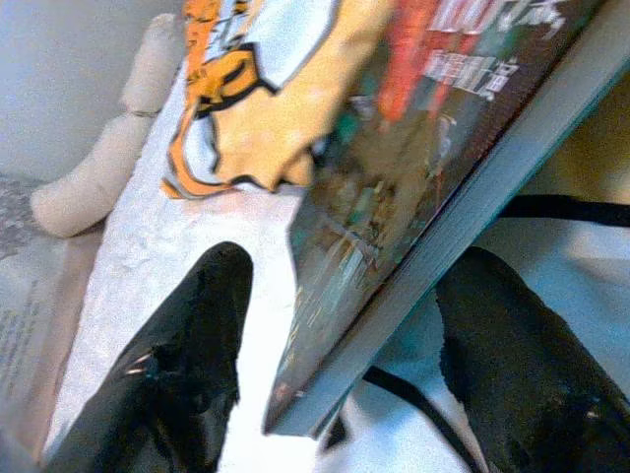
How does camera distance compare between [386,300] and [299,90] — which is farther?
[299,90]

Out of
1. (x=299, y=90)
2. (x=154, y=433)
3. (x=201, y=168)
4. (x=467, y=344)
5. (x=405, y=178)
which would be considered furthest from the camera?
(x=201, y=168)

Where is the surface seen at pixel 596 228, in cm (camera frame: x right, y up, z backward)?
(7.0, 0.1, -9.8)

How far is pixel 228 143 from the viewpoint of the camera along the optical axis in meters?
0.250

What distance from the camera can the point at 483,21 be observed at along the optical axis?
9.4cm

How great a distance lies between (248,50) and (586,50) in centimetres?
20.9

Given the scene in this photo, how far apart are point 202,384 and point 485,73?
0.262 feet

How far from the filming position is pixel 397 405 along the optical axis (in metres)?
0.127

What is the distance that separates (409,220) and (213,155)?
0.683 feet

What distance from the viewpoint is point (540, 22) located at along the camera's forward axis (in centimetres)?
6.8

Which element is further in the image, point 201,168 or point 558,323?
point 201,168

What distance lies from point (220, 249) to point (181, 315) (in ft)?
0.104

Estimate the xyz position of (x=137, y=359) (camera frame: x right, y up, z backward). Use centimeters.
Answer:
(-2.8, -2.0, -6.2)

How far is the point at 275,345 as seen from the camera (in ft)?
0.690

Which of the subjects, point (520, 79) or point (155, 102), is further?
point (155, 102)

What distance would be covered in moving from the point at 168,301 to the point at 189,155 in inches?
9.63

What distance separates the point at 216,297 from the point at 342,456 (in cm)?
9.1

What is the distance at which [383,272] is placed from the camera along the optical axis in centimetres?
9.0

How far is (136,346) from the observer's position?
6.5 centimetres

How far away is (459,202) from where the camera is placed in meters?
0.077

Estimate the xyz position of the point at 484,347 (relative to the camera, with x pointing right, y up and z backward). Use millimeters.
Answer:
(32, -22, -75)

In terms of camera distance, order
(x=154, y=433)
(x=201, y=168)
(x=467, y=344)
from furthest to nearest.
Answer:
(x=201, y=168) → (x=467, y=344) → (x=154, y=433)

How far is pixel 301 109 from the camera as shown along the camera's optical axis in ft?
0.646
